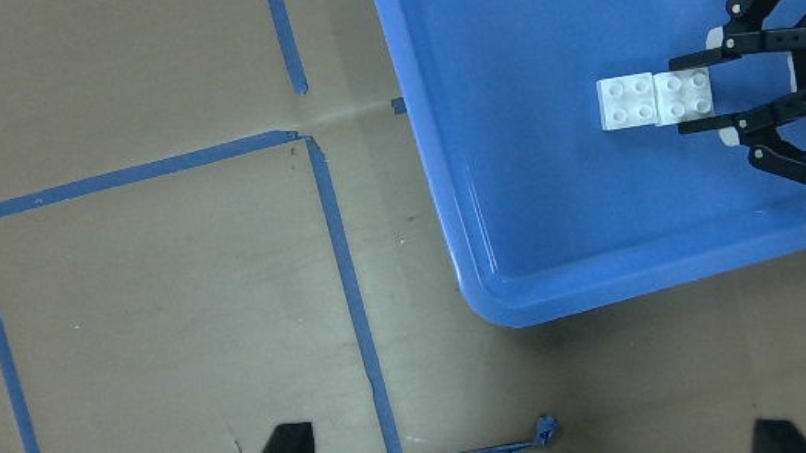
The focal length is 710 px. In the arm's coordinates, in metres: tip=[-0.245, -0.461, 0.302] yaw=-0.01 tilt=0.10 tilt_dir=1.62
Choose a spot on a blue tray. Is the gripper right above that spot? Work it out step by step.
Blue tray: pixel (432, 185)
Spot straight below the gripper: (507, 251)
Offset right in the image ≈ -0.046 m
Offset up in the image ≈ 0.046 m
Image right, in the arm's axes = (cos(yaw), sin(yaw)) = (cos(-0.01), sin(-0.01)) = (1.000, -0.010)
Image up, in the arm's axes = (-sin(yaw), cos(yaw)) = (0.010, 1.000)
Move = offset right × image right + offset up × image up = -0.046 × (1.000, -0.010) + 0.046 × (0.010, 1.000) = (-0.046, 0.046) m
Goal = tip + move = (-0.245, -0.461) + (-0.046, 0.046) = (-0.291, -0.415) m
Length of the move = √((-0.046)² + 0.046²) = 0.065 m
Lined up (within 0.02 m)? 0.065 ≥ 0.02, so no
